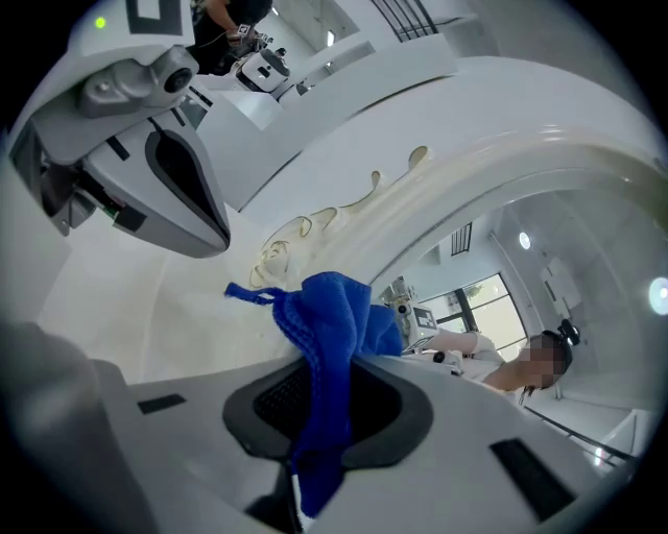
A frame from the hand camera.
farthest of the spot at (307, 273) and the cloth near (334, 314) = The spot at (307, 273)
sensor-to-spot at (373, 251) distance = 13.2 cm
d_depth(the spot at (296, 149), the spot at (198, 338)) = 62.1 cm
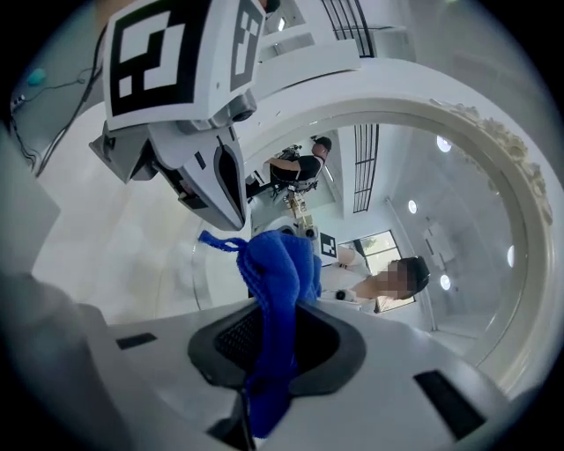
farthest of the spot at (206, 314) and the spot at (211, 180) = The spot at (211, 180)
sensor-to-crumpled blue terry cloth near (278, 265) distance = 9.1 cm
d_depth(the spot at (234, 225), the spot at (265, 251)) = 4.2 cm
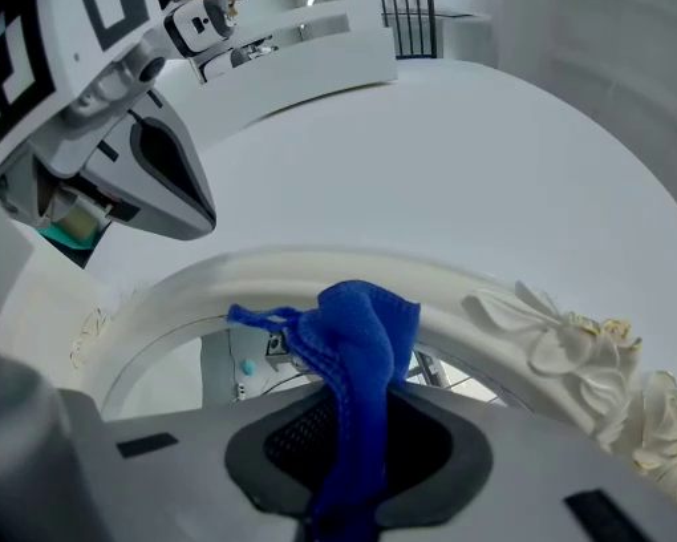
farthest of the spot at (428, 288) and the spot at (307, 269) = The spot at (307, 269)
sensor-to-cloth near (355, 331) distance = 9.1 cm
d_depth(the spot at (375, 263), the spot at (328, 312)) = 2.6 cm
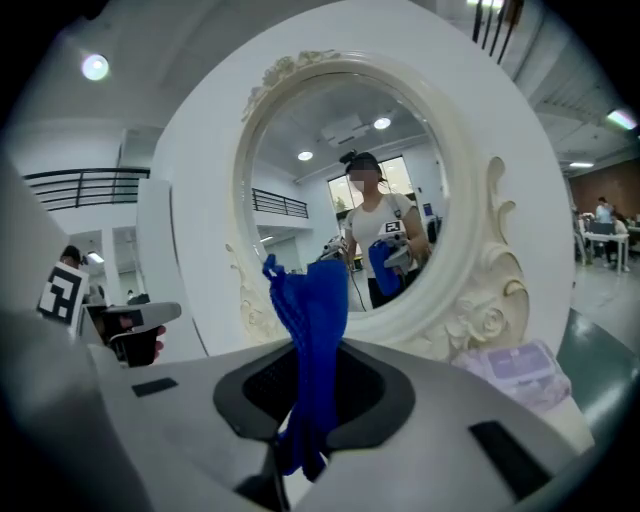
farthest of the cloth near (314, 329) and the spot at (187, 274) = The spot at (187, 274)
sensor-to-spot at (397, 300) distance = 23.1 cm
d_depth(the spot at (416, 285), the spot at (317, 320)) = 12.2 cm
